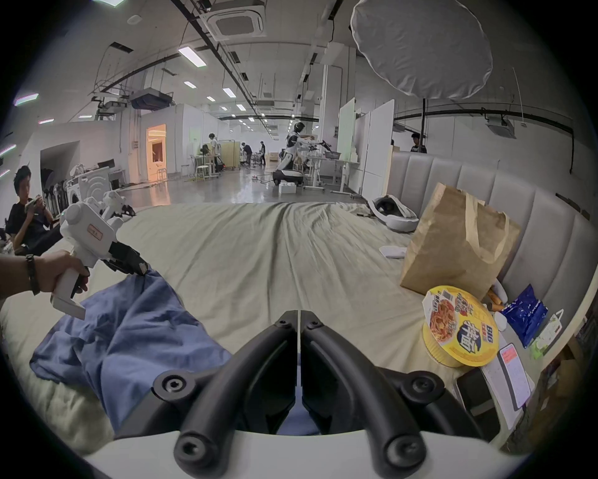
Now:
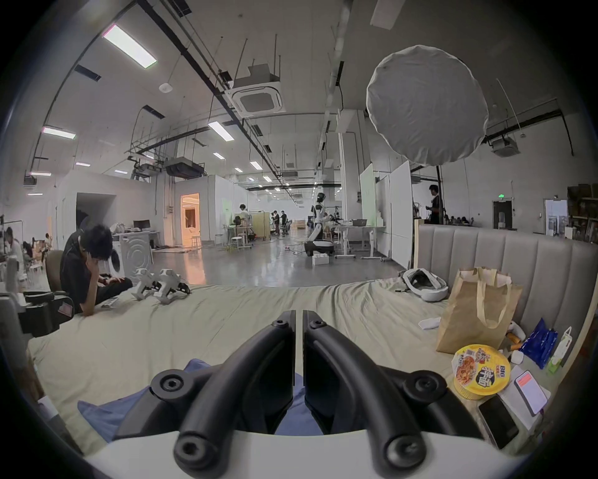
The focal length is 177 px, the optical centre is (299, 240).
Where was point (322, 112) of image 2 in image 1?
[309, 43]
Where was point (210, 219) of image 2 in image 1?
[177, 150]
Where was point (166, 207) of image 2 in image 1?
[131, 143]
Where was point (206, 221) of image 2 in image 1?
[172, 152]
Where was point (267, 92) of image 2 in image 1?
[247, 16]
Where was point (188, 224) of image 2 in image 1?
[155, 159]
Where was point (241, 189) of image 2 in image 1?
[212, 118]
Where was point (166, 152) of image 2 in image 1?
[132, 86]
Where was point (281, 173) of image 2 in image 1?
[256, 102]
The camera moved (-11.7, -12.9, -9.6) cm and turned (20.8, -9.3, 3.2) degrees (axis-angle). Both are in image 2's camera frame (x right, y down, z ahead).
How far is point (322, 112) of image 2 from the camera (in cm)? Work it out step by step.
Same point in image 1: (309, 43)
Lens distortion: too large to triangulate
Depth by eye ≈ 508.3 cm
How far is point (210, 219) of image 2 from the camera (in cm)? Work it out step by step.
Same point in image 1: (177, 150)
Lens distortion: too large to triangulate
Depth by eye ≈ 660.5 cm
